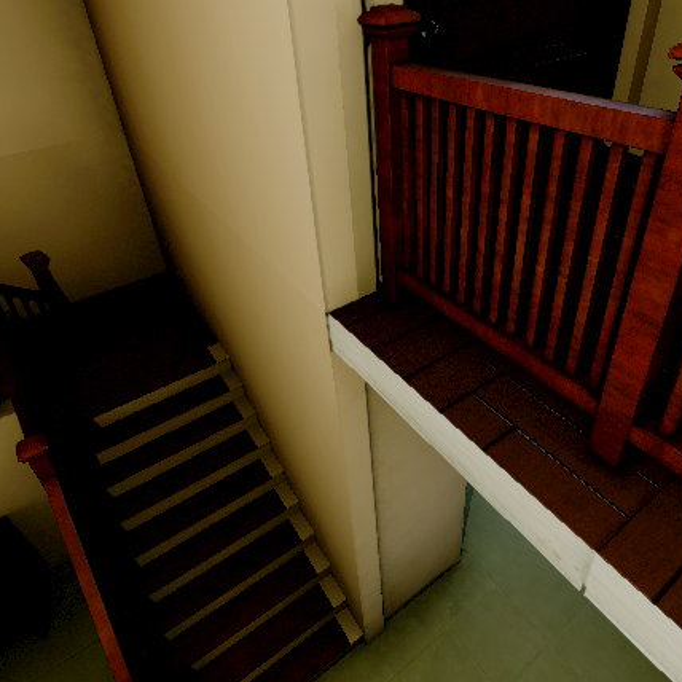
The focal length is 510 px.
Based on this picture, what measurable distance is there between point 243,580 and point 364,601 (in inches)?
34.1

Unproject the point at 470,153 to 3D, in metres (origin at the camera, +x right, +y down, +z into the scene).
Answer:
(0.38, -0.55, 1.41)

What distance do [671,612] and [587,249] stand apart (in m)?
1.61

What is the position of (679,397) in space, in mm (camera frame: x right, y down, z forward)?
(801, 129, 1185)

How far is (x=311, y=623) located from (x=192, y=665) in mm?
796

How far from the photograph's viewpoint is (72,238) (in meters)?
4.78

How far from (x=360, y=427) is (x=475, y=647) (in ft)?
7.68

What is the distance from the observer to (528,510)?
144 centimetres

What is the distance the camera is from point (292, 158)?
178 centimetres

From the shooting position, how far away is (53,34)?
388 cm

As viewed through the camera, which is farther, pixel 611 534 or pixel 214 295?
pixel 214 295

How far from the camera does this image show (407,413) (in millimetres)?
1846

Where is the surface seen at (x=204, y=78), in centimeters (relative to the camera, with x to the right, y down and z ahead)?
(-62, -119, 221)

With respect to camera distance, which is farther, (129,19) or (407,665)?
(407,665)

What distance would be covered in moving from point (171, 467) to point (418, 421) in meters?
2.80

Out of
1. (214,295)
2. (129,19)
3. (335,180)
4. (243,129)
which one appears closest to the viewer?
(335,180)

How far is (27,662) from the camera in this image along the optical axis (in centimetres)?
420

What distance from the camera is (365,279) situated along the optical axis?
2.13 metres

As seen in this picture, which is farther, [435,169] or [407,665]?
[407,665]

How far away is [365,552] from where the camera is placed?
3.30 metres

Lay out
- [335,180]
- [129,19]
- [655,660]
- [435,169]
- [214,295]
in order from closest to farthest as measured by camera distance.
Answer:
[655,660]
[435,169]
[335,180]
[129,19]
[214,295]

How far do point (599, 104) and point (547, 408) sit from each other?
36.8 inches

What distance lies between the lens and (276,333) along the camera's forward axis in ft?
9.31
